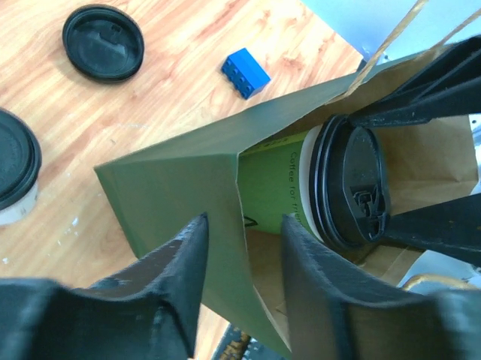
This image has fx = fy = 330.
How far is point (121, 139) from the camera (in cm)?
40.3
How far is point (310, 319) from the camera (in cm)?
9.4
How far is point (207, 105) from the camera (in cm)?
47.3
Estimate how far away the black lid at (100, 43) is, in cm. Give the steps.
Physical size ≈ 9.1 cm
Endpoints: (64, 43), (143, 43)
Size in pixels = 143 - 64 = 79 px
Distance = focal length · physical size / size in pixels = 330 · 9.1 / 79 = 38.0 cm
